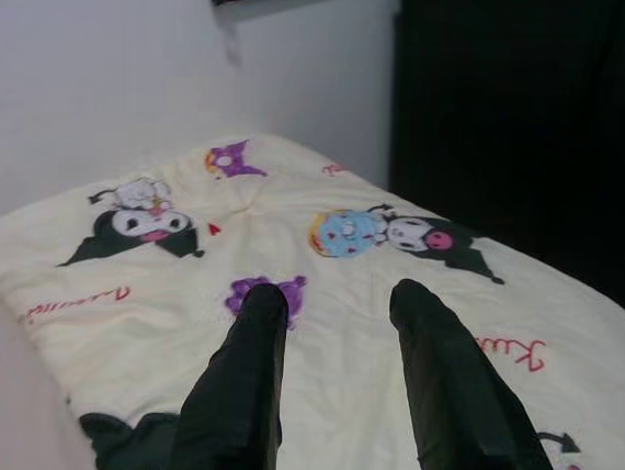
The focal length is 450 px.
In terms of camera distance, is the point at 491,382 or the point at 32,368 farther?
the point at 32,368

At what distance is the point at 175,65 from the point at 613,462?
2.852 ft

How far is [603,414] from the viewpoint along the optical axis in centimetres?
45.9

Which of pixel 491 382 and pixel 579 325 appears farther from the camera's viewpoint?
pixel 579 325

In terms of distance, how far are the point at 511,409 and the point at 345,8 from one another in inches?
43.72

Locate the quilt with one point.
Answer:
(173,291)

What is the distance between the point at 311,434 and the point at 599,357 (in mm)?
345

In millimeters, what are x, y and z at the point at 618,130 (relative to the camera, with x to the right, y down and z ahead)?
(613, -210, 901)

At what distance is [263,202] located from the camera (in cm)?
80.4

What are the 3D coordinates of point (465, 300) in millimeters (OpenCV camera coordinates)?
(200, 86, 588)

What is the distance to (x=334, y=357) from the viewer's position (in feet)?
1.702

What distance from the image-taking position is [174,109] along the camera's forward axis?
2.870 feet

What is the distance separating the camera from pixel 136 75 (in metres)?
0.807

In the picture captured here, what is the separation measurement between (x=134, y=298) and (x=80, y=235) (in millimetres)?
196

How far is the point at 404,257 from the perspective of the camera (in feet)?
2.176

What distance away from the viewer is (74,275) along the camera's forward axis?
640 millimetres

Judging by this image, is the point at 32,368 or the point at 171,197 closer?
the point at 32,368

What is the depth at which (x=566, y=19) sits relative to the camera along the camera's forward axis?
882 mm
